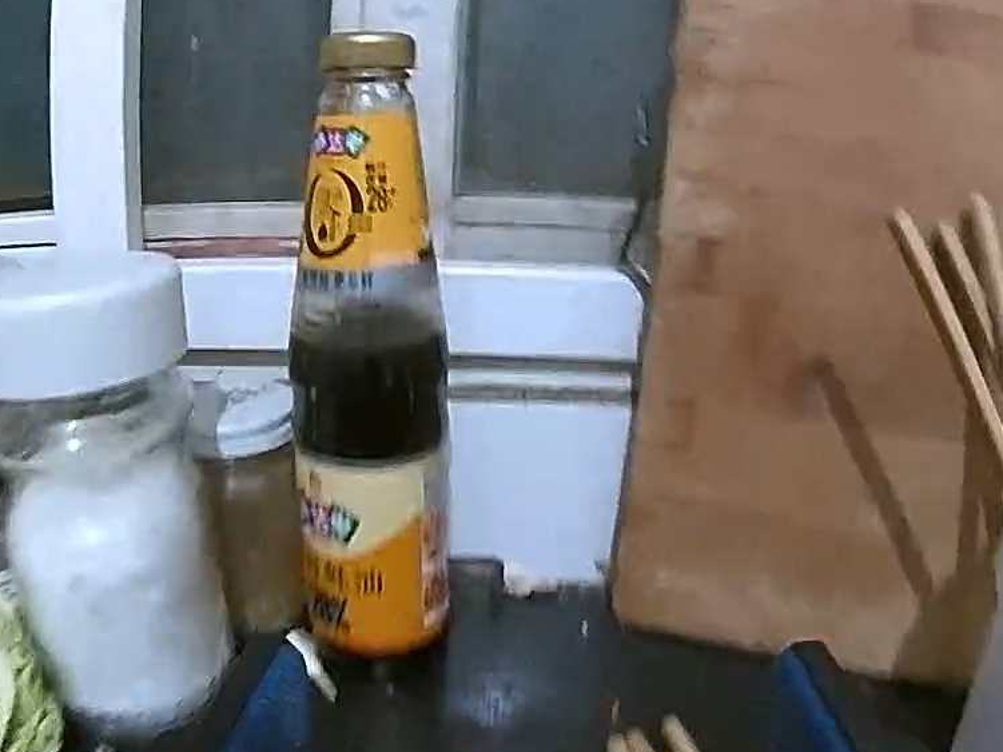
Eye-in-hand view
Swiping on a touchscreen showing this image from the white-capped salt jar straight over to the dark sauce bottle at (369, 371), would the swipe go left or right? Answer: right
Viewed from the camera, which direction does the dark sauce bottle at (369, 371) move if it trades places with the white-capped salt jar: left or right? Answer: left
If you rotated this photo by 180 degrees, would the white-capped salt jar be the lower of the two, compared with the dark sauce bottle at (369, 371)? Answer: no
